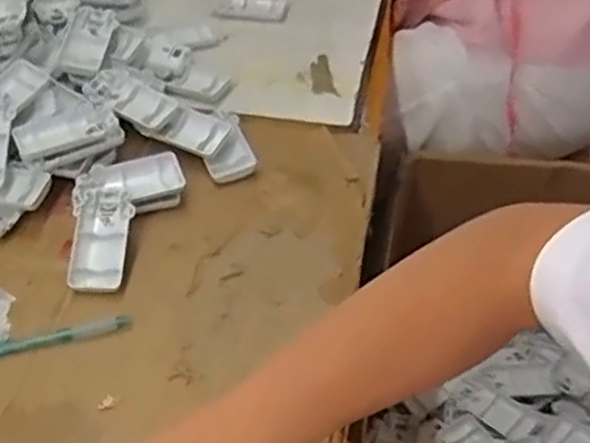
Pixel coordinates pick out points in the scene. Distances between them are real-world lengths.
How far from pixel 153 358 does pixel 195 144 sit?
0.23 meters

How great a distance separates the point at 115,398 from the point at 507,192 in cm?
52.8

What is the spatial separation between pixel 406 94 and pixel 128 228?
43.5 cm

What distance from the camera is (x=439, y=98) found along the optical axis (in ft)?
2.92

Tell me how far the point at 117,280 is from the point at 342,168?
0.24 m

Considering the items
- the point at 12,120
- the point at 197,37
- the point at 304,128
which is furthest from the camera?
the point at 197,37

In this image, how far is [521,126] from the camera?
0.88 metres

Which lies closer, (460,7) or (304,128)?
(304,128)

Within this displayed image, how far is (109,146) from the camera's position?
65.9 cm

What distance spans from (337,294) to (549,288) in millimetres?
260

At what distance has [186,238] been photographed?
24.82 inches

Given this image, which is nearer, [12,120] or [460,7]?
[12,120]

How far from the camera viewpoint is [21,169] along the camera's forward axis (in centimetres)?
63.1

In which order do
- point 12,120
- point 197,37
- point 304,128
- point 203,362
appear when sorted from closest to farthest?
point 203,362, point 12,120, point 304,128, point 197,37

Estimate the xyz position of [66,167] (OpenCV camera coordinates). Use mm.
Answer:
(-211, -50, 650)

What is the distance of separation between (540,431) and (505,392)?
0.176ft

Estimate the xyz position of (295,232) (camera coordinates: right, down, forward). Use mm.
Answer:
(-1, 10, 642)

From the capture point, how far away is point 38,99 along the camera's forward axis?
0.67 m

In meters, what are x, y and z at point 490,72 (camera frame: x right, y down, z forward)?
(0.217, -0.167, 0.864)

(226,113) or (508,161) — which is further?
(508,161)

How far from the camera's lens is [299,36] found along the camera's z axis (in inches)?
33.03

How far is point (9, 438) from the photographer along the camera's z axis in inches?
19.20

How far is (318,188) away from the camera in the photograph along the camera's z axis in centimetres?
68.0
